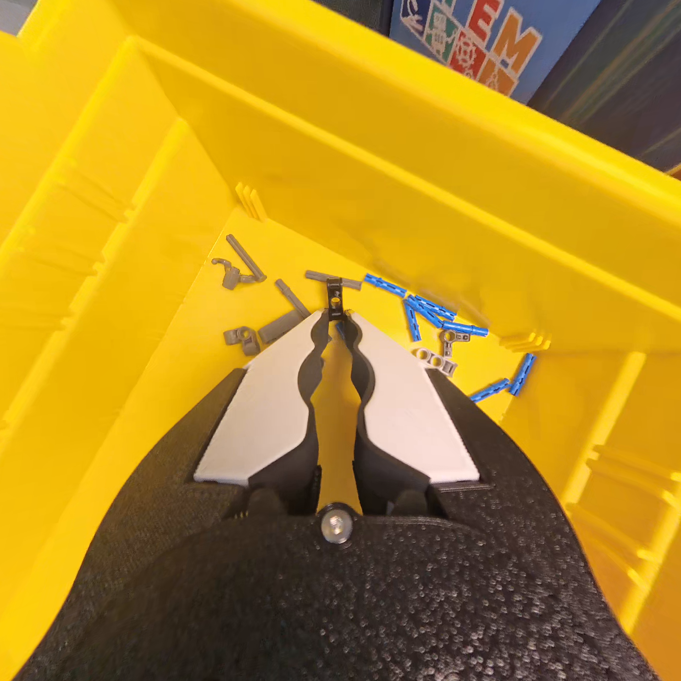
Q1. Estimate the camera's range to the yellow bin seen at (331, 177). Round it.
A1. about 0.10 meters

Q2. How far does the camera sit from the black connector seen at (334, 296)? Round it.
A2. about 0.15 meters

Q3. distance from camera to the grey axle seen at (317, 275)? Round it.
A3. about 0.15 meters

Q4. Which is closer to the camera if you compare point (96, 6) and point (272, 673)?
A4. point (272, 673)

Q5. From the camera, how far is point (214, 149)? Round it.
A5. about 0.12 meters

Q6. Tell me how far into the scene point (658, 414) sits, measured from the camera. Round it.
A6. about 0.09 meters

Q7. If you stretched a string from the black connector seen at (334, 296) straight to the yellow bin seen at (331, 177), how long would it be? Round it.
A7. about 0.06 meters

